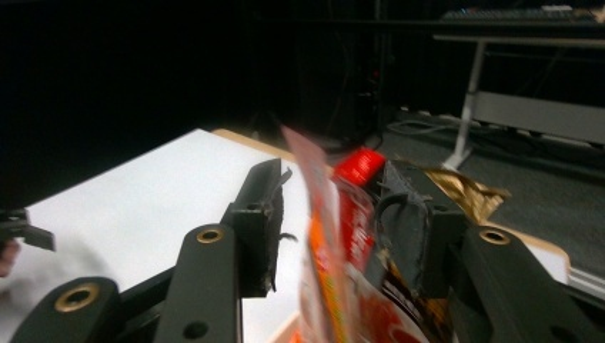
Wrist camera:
Query: How far away does the spot at (34, 102) sit from the point where this was shot?
Result: approximately 1034 mm
Query: depth from camera for the crumpled gold wrapper at (464, 193)
Result: approximately 262 mm
Query: Taking depth into account, what's the distance between the crumpled gold wrapper at (464, 193) and the spot at (558, 243)?
Result: approximately 1309 mm
Query: How far away does the spot at (356, 120) sit from the point where this was shot?
Result: approximately 1850 mm
Query: Give me the depth of the spot at (313, 79).
Result: approximately 1667 mm
